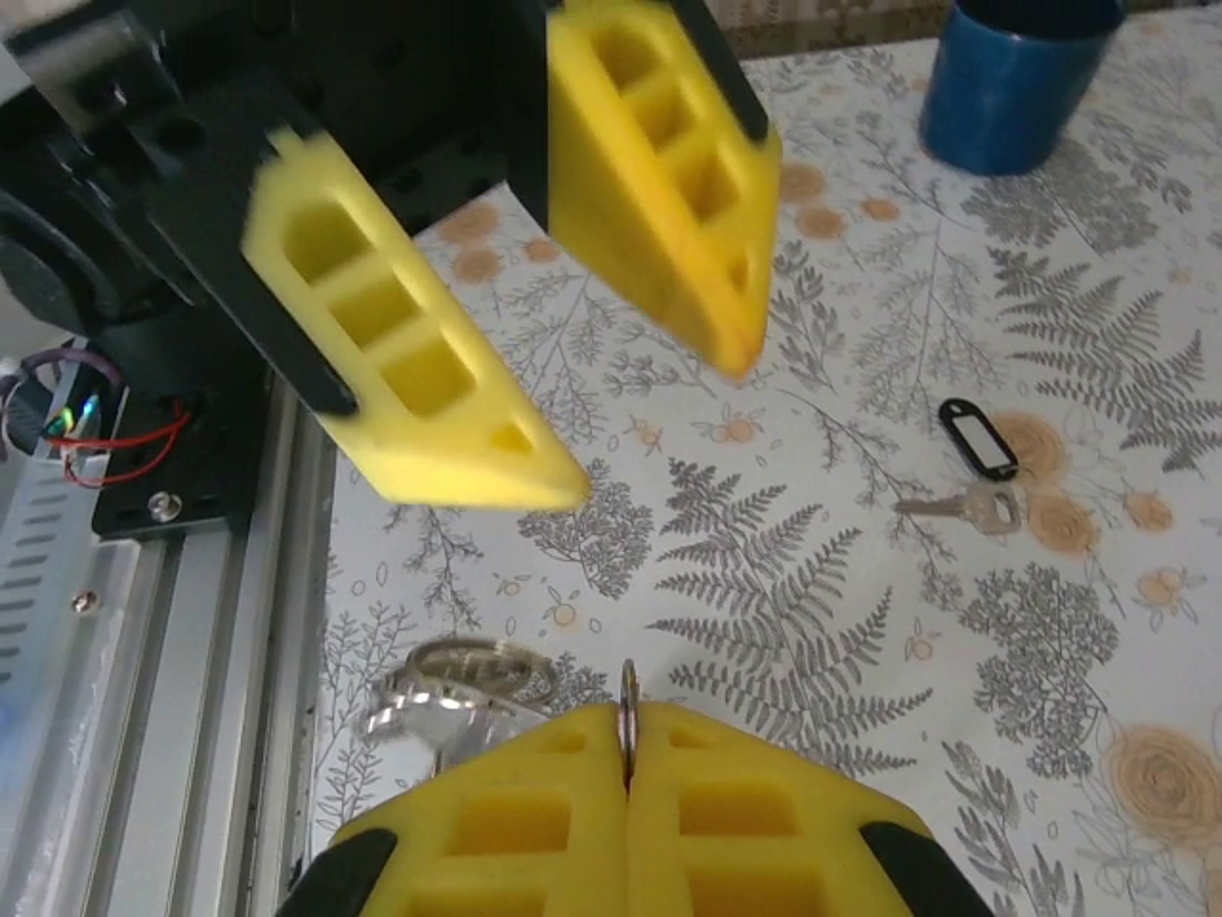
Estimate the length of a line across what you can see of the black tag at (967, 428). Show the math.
Physical size: about 4.8 cm
Edge pixels: (946, 399), (1006, 480)
Size in pixels = sqrt((1006 - 946)^2 + (480 - 399)^2) = 101 px
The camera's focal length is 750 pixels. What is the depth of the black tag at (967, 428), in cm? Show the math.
Depth = focal length * physical size / size in pixels = 750 * 4.8 / 101 = 35.6 cm
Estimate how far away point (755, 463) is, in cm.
34.7
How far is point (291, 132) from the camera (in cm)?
10.3
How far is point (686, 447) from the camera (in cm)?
35.4
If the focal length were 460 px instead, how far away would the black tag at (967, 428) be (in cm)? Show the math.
Depth = focal length * physical size / size in pixels = 460 * 4.8 / 101 = 21.9 cm
